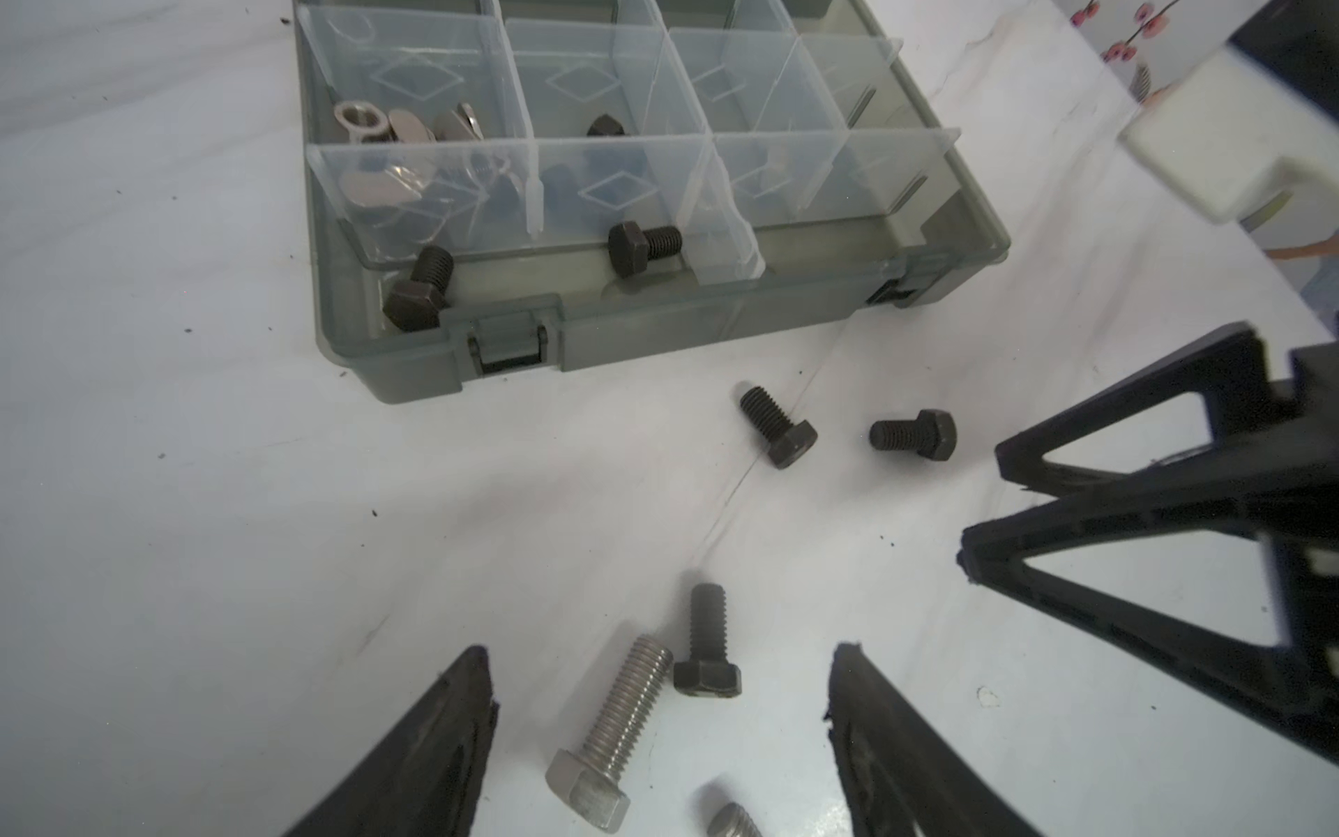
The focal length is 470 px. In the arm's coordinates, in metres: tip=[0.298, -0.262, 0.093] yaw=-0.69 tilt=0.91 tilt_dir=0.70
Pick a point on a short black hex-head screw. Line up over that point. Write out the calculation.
Short black hex-head screw: pixel (788, 437)
Spot straight below the gripper: (604, 657)
Gap right in the picture ≈ 0.071 m
Gap up in the picture ≈ 0.076 m
Picture right, in the arm's axes = (cos(yaw), sin(yaw)) = (cos(-0.69), sin(-0.69)) = (0.771, -0.637)
Picture up, in the arm's axes = (-sin(yaw), cos(yaw)) = (0.637, 0.771)
Move = gap right × picture right + gap up × picture up = 0.071 × (0.771, -0.637) + 0.076 × (0.637, 0.771) = (0.103, 0.013) m
New position = tip + move = (0.298, -0.262) + (0.103, 0.013) = (0.401, -0.249) m
Length of the move = √(0.103² + 0.013²) = 0.104 m
Lined up to begin with (within 0.02 m)? 0.104 ≥ 0.02, so no
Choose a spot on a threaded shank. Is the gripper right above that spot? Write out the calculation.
Threaded shank: pixel (639, 681)
Spot straight below the gripper: (604, 657)
Gap right in the picture ≈ 0.009 m
Gap up in the picture ≈ -0.007 m
Picture right, in the arm's axes = (cos(yaw), sin(yaw)) = (cos(-0.69), sin(-0.69)) = (0.771, -0.637)
Picture up, in the arm's axes = (-sin(yaw), cos(yaw)) = (0.637, 0.771)
Move = gap right × picture right + gap up × picture up = 0.009 × (0.771, -0.637) + (-0.007) × (0.637, 0.771) = (0.002, -0.011) m
New position = tip + move = (0.298, -0.262) + (0.002, -0.011) = (0.300, -0.273) m
Length of the move = √(0.002² + (-0.011)²) = 0.011 m
Lined up (within 0.02 m)? 0.011 < 0.02, so yes
